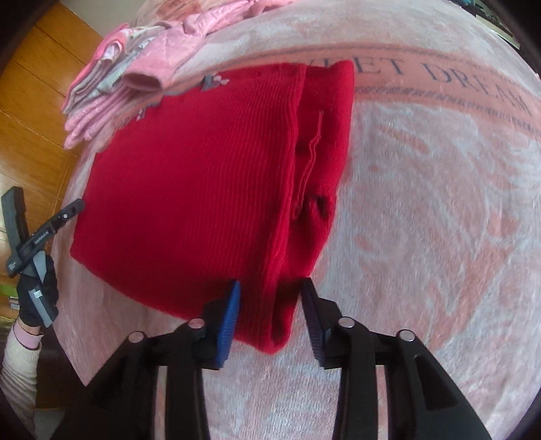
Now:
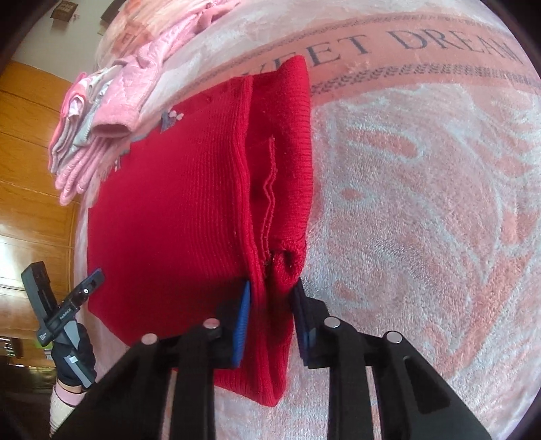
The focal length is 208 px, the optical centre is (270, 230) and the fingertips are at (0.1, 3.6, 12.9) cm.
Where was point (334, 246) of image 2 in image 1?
[357, 204]
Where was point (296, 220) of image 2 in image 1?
[333, 175]
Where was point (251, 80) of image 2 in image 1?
[305, 67]
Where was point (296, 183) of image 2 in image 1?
[336, 149]
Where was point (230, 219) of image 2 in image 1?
[273, 163]
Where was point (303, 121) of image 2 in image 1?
[348, 108]
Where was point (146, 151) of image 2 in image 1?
[179, 106]
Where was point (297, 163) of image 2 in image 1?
[338, 135]
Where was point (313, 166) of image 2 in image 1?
[348, 143]
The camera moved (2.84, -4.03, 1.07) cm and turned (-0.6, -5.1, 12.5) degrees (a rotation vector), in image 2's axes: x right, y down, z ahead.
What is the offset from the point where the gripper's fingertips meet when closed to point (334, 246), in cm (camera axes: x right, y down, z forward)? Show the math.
Match in image 1: (357, 204)
Lens distortion: small
Corrected for the turn = (357, 204) rotated by (0.6, 5.1, -12.5) degrees = (371, 180)
Disparity in y = 180 − 246 = -66 px
Pixels from centre = 180 − 230 = -50 px
Depth = (focal length × move down − pixels from centre × move ahead) / disparity = (208 × (-4.03) − (-50) × 1.07) / (-66) = (-838.24 − (-53.5)) / (-66) = -784.74 / (-66) = 11.9 cm
Right of the camera = (x − centre x) × depth / focal length = (334 − 270) × 11.9 / 208 = 3.7 cm
Down from the camera = (y − centre y) × depth / focal length = (246 − 230) × 11.9 / 208 = 0.9 cm
From the fingertips = (right, down, depth) − fingertips = (3.7, 0.9, 11.9) − (0.1, 3.6, 12.9) = (3.6, -2.7, -1.0) cm
Would closing now pinch that exact spot? no
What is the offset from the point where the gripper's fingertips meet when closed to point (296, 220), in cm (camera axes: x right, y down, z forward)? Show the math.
Match in image 1: (333, 175)
Lens distortion: too large to triangulate
Depth ≈ 11.2 cm
Right of the camera = (x − centre x) × depth / focal length = (296 − 270) × 11.2 / 208 = 1.4 cm
Down from the camera = (y − centre y) × depth / focal length = (220 − 230) × 11.2 / 208 = -0.5 cm
From the fingertips = (right, down, depth) − fingertips = (1.4, -0.5, 11.2) − (0.1, 3.6, 12.9) = (1.3, -4.1, -1.7) cm
Would closing now pinch that exact spot? no
